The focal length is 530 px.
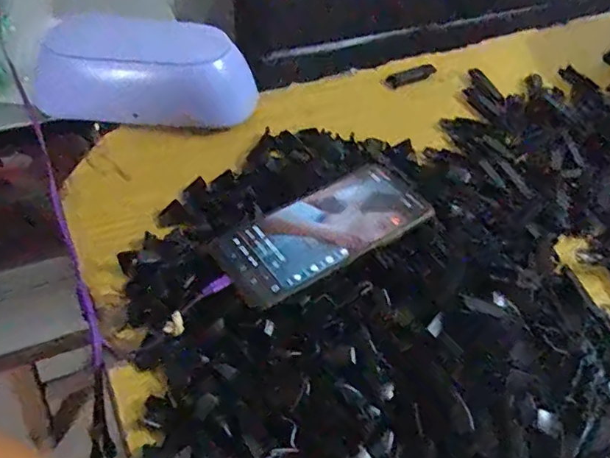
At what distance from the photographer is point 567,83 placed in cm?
61.3

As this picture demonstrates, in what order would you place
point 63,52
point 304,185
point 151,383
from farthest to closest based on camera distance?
point 63,52, point 304,185, point 151,383

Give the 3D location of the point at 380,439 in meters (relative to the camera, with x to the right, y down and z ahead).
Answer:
(0.045, 0.127, 0.316)

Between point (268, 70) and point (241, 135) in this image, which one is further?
point (268, 70)

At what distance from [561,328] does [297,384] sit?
194 mm

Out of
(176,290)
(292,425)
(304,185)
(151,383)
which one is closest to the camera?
(292,425)

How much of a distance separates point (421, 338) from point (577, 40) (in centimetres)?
54.1

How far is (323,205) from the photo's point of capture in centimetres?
42.3

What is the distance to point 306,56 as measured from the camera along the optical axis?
1029 millimetres

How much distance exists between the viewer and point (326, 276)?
0.38m

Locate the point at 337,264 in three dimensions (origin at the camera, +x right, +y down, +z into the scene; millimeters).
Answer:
(24, 26, 383)

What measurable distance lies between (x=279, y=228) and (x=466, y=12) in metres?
0.92

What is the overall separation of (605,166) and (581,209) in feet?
0.24

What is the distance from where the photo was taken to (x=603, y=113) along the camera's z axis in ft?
1.86

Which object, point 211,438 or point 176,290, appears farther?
point 176,290

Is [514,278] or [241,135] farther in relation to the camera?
[241,135]

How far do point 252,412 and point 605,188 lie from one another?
1.292 feet

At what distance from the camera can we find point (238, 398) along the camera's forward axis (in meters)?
0.33

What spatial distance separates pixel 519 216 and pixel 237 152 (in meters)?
0.26

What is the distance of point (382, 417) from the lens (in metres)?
0.32

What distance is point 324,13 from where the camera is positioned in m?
1.00

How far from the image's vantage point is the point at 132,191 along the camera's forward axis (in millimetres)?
469

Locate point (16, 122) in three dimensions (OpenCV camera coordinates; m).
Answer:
(-0.280, -0.103, 0.523)
